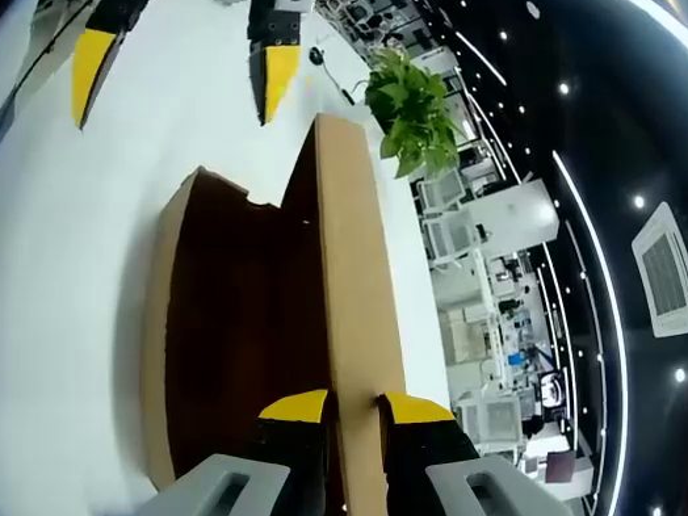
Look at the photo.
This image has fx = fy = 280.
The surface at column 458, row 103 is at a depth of 5.54 m.
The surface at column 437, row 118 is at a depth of 0.60 m.
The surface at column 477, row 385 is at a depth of 2.27 m.
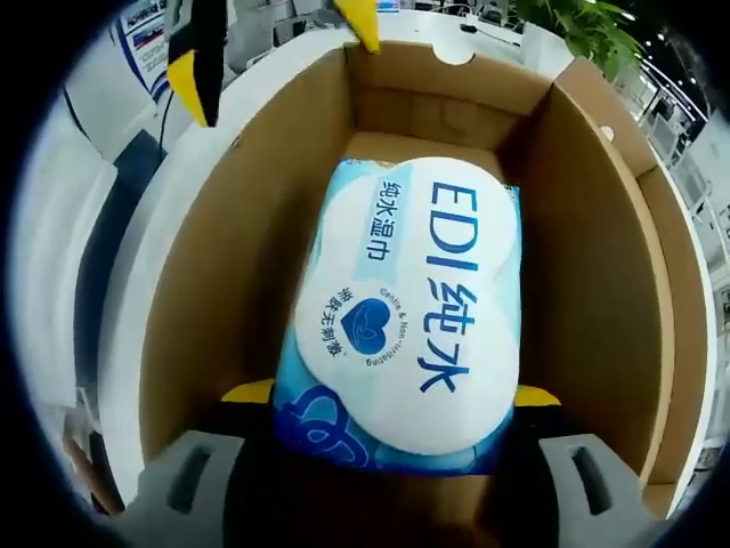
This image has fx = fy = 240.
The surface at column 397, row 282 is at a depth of 0.07 m.
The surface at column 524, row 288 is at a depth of 0.14 m.
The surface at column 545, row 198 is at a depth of 0.12 m.
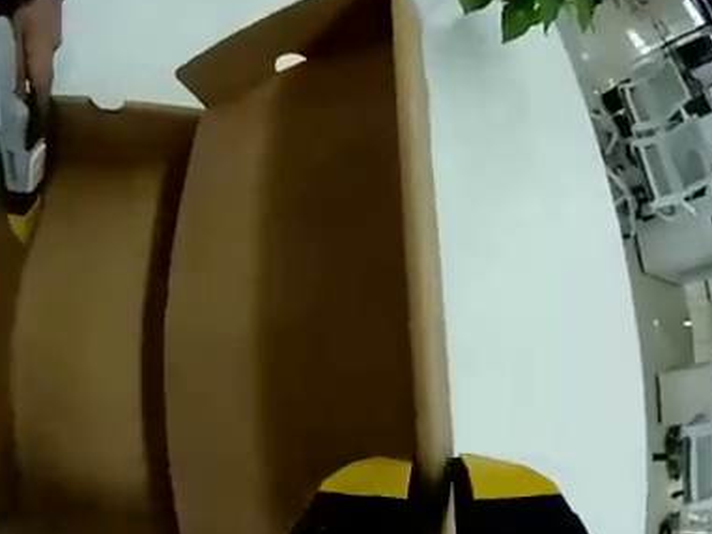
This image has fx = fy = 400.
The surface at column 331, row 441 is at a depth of 0.14 m.
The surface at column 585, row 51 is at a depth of 3.19 m.
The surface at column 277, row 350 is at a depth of 0.17 m.
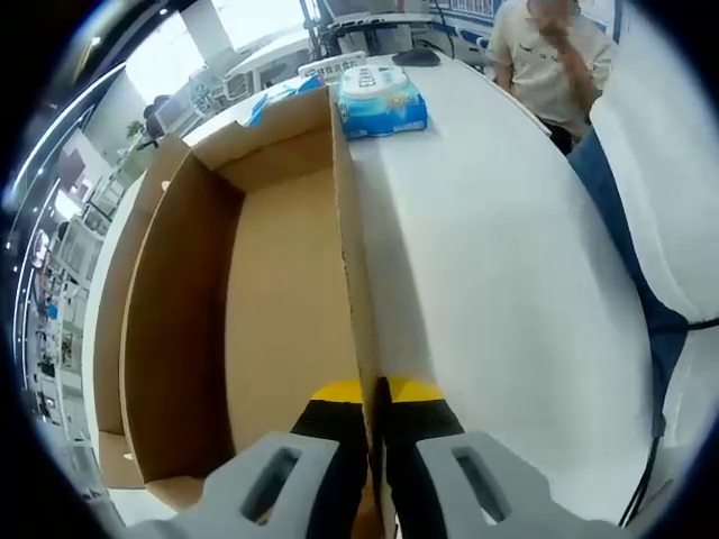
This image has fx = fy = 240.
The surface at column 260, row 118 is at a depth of 0.16 m.
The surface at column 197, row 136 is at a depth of 0.42 m.
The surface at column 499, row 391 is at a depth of 0.12 m.
